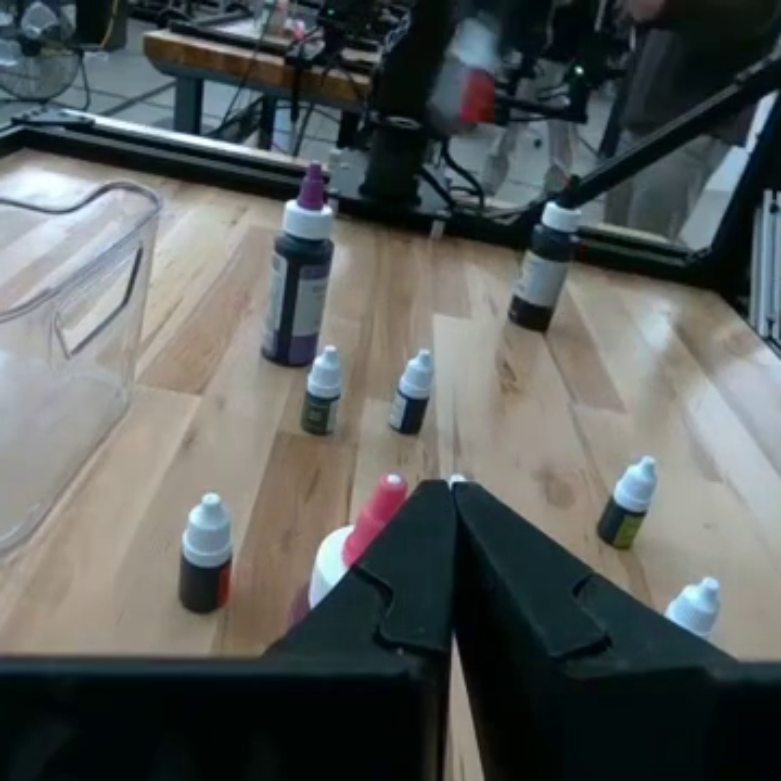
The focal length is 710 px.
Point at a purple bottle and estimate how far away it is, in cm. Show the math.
Position in the image: (300, 263)
Opposite edges: (285, 362), (317, 163)
Apparent size = √((317 - 285)² + (362 - 163)²) = 202 px
True size ≈ 11.7 cm
Distance from the camera = focal length · true size / apparent size = 710 · 11.7 / 202 = 41.1 cm
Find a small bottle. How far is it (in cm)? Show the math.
Position in the image: (536, 289)
Opposite edges: (525, 325), (564, 210)
Apparent size = √((564 - 525)² + (325 - 210)²) = 121 px
True size ≈ 9.1 cm
Distance from the camera = focal length · true size / apparent size = 710 · 9.1 / 121 = 53.4 cm
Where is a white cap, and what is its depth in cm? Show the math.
Position in the image: (209, 519)
Opposite edges: (207, 493), (207, 567)
Apparent size = 567 - 493 = 74 px
True size ≈ 2.6 cm
Distance from the camera = focal length · true size / apparent size = 710 · 2.6 / 74 = 24.9 cm
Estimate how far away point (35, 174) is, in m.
0.631
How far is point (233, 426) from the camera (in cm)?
36.6
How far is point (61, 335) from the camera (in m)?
0.258
